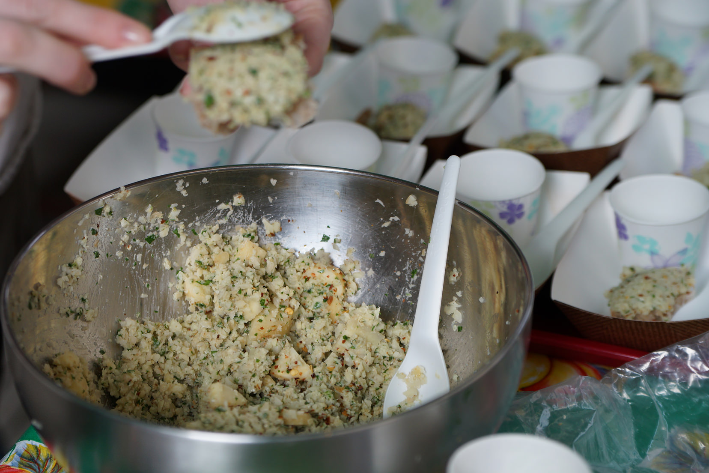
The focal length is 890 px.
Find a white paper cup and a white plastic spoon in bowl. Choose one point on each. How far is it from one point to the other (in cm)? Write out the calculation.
White paper cup: at (504, 189), depth: about 63.3 cm
White plastic spoon in bowl: at (428, 309), depth: about 47.1 cm
Offset in the image plane: about 11.1 cm
Depth offset = 63.3 - 47.1 = 16.2 cm
Distance = sqrt(offset in the image plane^2 + depth offset^2) = sqrt(11.1^2 + 16.2^2) = 19.6 cm
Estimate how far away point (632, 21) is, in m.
0.851
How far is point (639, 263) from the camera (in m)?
0.584
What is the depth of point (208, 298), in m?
0.525
